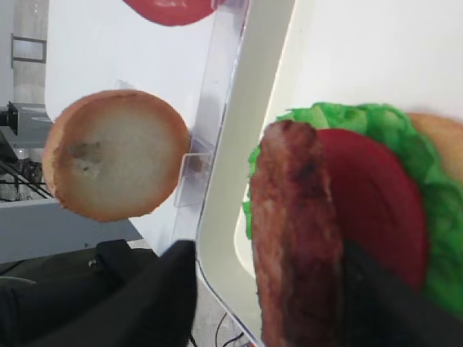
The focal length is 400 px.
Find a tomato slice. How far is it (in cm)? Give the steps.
Position in the image: (168, 12)
Edges: (138, 13), (211, 13)
Span in pixels = 211 - 138 = 73 px
True span ~ 4.2 cm
Distance from the camera = focal length * true span / span in pixels = 400 * 4.2 / 73 = 23.0 cm
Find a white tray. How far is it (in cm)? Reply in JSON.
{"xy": [447, 57], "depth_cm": 16.1}
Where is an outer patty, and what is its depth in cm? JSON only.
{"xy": [297, 243], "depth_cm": 10.9}
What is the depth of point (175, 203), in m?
0.329
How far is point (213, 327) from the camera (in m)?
1.860
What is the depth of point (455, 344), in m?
0.065
